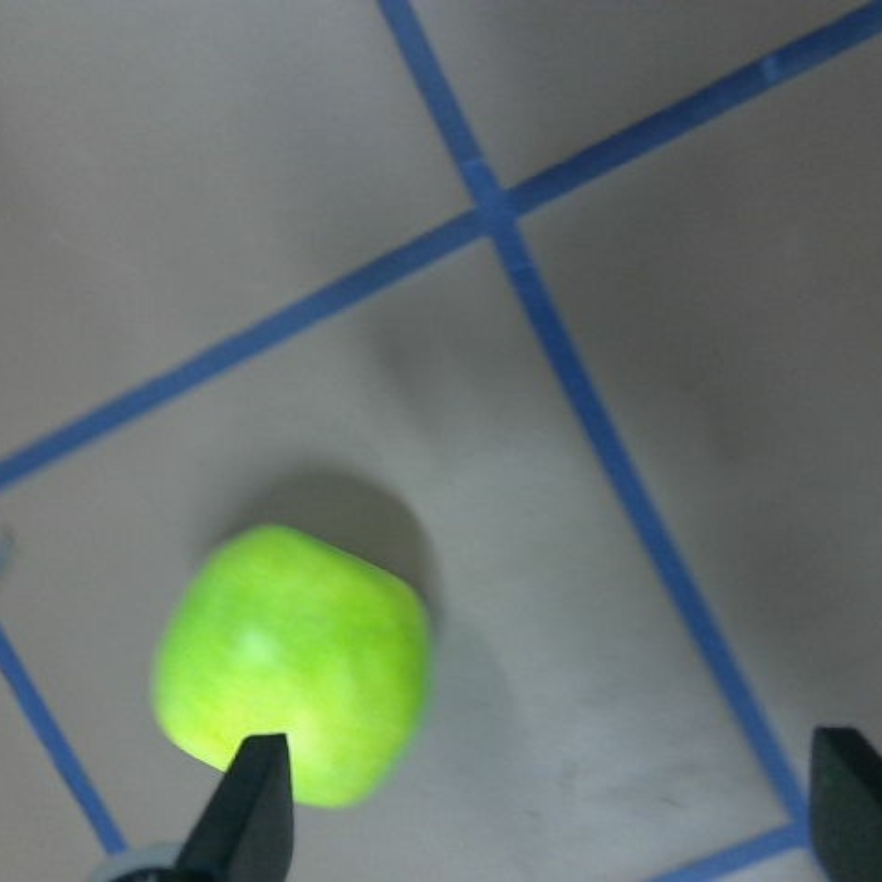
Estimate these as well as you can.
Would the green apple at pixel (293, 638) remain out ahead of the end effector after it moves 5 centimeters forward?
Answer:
Yes
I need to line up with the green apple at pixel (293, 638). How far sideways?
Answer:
Left: 6.5 centimeters
